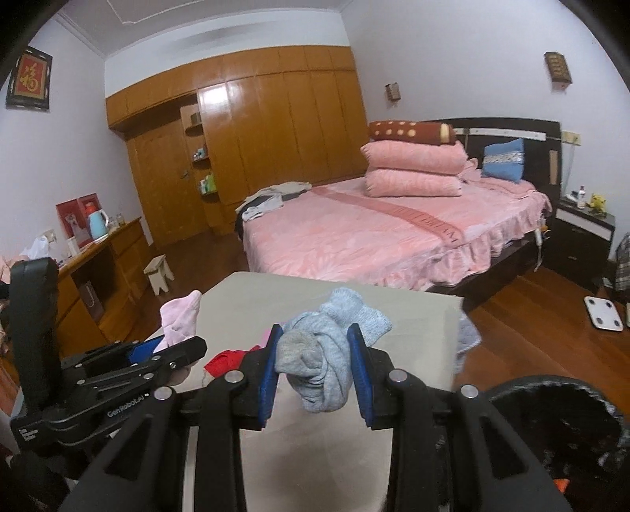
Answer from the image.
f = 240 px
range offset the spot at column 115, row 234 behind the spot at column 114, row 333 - 358 millimeters
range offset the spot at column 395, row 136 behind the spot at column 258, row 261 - 226 millimeters
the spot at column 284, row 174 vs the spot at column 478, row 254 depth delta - 2230 millimeters
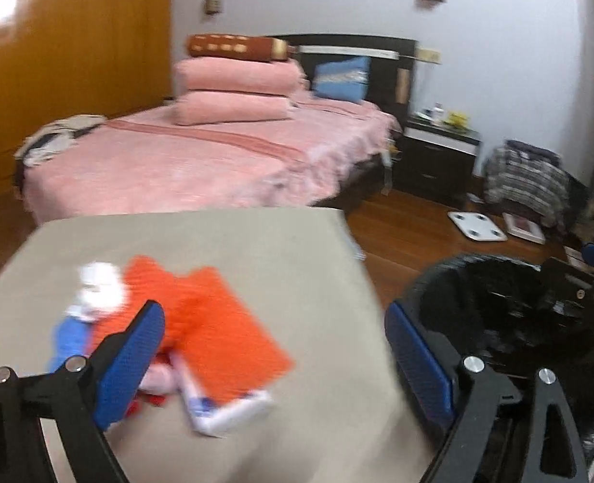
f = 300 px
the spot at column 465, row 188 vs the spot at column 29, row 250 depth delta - 1242 millimeters
